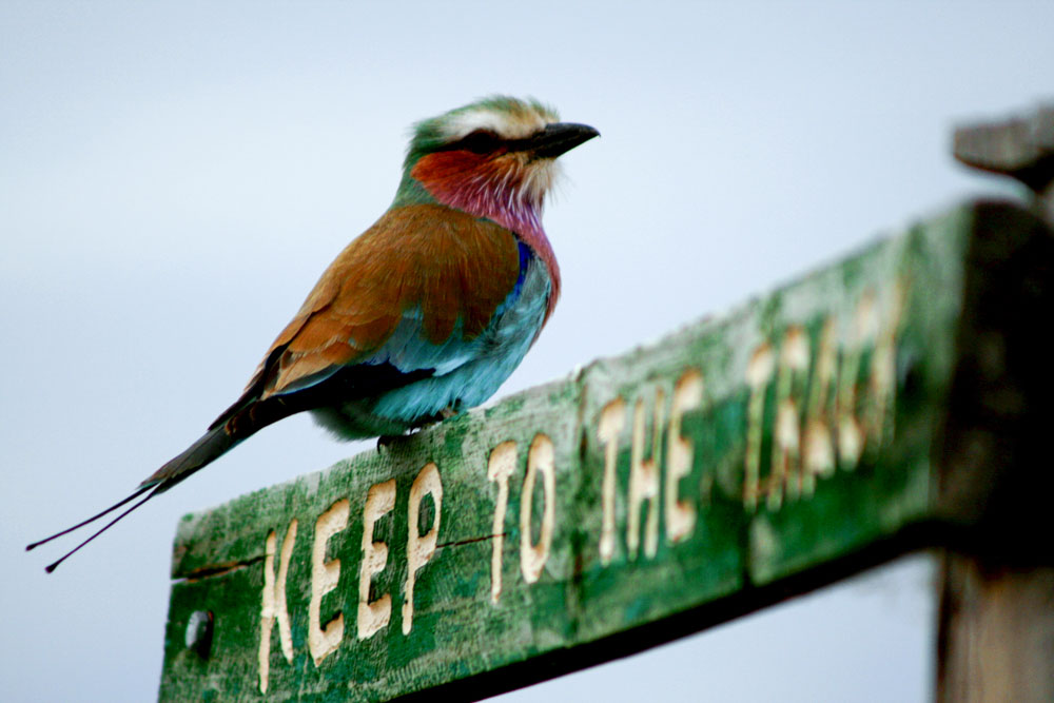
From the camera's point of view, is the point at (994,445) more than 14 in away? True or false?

True.

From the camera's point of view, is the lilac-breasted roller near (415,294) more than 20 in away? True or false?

True.

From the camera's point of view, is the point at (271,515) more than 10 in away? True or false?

True.

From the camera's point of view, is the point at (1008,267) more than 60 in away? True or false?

False.

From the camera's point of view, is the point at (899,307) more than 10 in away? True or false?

True.

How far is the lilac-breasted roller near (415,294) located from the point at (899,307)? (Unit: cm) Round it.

Around 41 cm.

